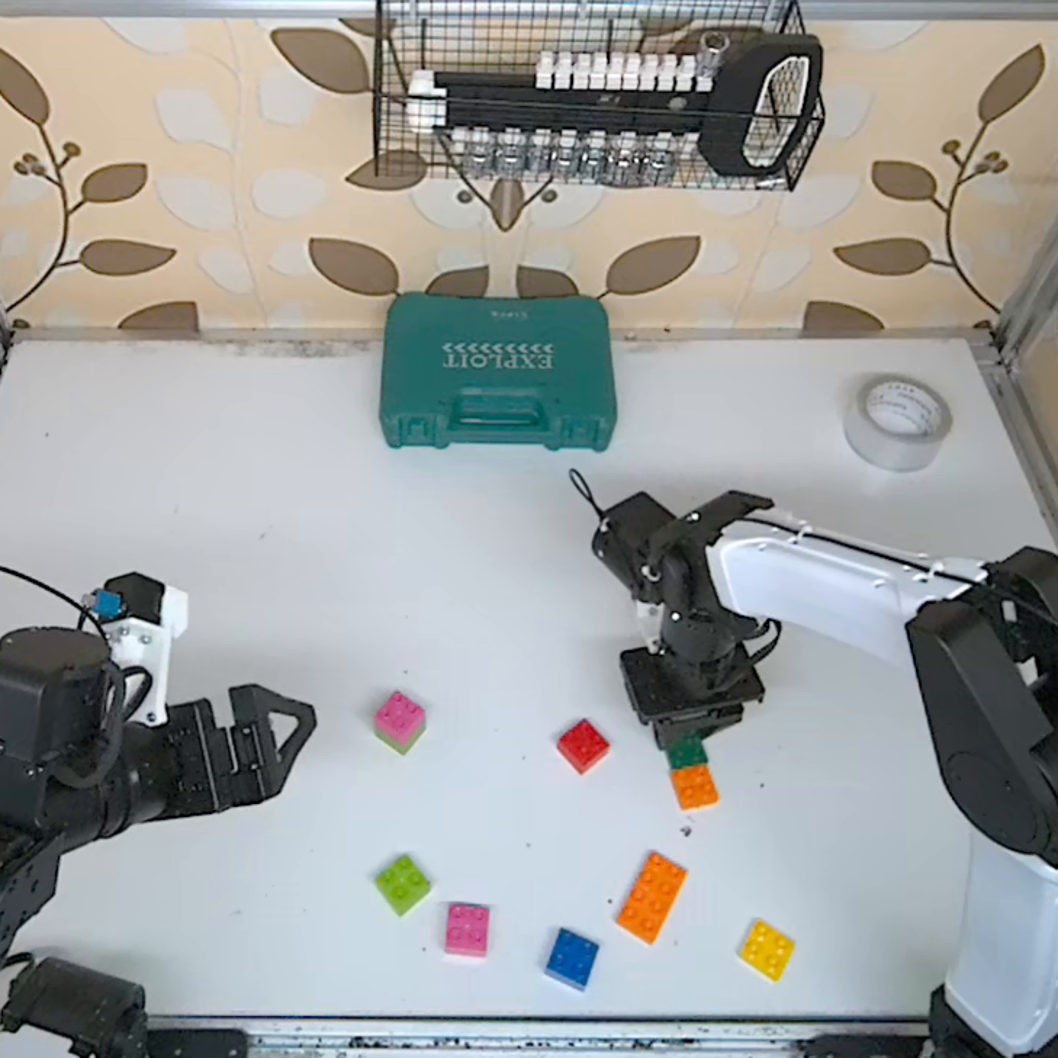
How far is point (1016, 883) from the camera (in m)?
0.564
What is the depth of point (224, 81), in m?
1.011
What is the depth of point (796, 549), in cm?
64.8
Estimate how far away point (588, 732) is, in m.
0.913
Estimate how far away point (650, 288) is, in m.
1.217
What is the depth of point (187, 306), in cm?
124.2
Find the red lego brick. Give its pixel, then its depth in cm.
(582, 745), 90.5 cm
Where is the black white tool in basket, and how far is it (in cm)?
(748, 103), 84.8 cm
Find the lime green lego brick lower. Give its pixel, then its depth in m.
(402, 884), 0.835 m
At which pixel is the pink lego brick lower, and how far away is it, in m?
(469, 926), 0.815 m
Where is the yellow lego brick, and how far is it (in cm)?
(768, 951), 81.2 cm
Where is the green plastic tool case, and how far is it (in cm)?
(457, 372), 114.1 cm
